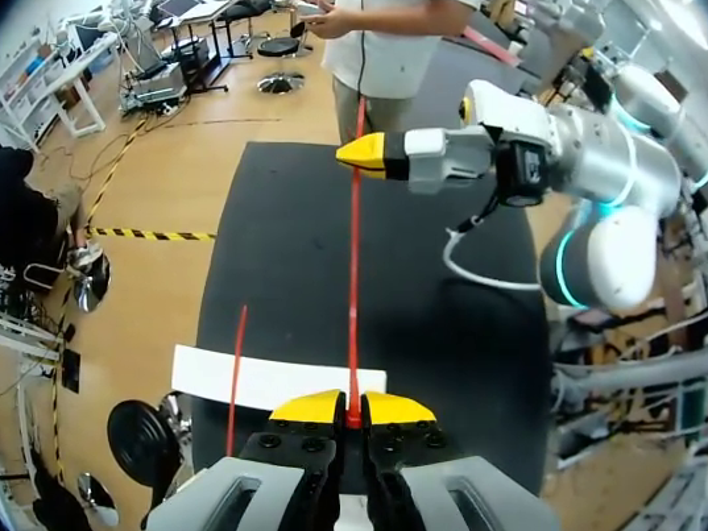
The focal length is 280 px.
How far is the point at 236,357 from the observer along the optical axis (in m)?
0.307

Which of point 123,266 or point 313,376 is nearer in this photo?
point 313,376

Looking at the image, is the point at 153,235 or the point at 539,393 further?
the point at 153,235

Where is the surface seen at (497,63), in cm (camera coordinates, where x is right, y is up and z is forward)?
(76.2, 108.8, 105.6)

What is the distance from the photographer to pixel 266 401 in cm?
29.6

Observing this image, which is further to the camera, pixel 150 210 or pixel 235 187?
pixel 150 210

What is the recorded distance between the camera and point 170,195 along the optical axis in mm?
1365

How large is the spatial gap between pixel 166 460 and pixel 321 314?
29.92 inches

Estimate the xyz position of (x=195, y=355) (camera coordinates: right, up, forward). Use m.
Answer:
(-0.202, -0.113, 0.302)

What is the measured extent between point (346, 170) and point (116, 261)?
1491mm

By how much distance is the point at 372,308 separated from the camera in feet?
1.526

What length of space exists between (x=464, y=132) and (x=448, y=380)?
39.5 cm

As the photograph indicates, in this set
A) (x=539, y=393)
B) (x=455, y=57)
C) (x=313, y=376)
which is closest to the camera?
(x=313, y=376)

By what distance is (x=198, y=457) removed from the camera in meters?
0.332

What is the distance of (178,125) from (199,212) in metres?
0.918

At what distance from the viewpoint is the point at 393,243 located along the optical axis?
1.694 ft

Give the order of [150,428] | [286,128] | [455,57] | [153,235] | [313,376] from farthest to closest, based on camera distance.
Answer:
[286,128]
[153,235]
[455,57]
[150,428]
[313,376]

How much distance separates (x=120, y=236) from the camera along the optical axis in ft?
4.044

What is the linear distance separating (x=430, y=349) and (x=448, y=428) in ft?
0.485

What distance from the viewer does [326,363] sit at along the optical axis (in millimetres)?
424

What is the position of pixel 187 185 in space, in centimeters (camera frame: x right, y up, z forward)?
(-98.7, 48.3, 140.3)

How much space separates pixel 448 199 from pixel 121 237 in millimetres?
1717

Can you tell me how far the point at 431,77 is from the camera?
4.097ft
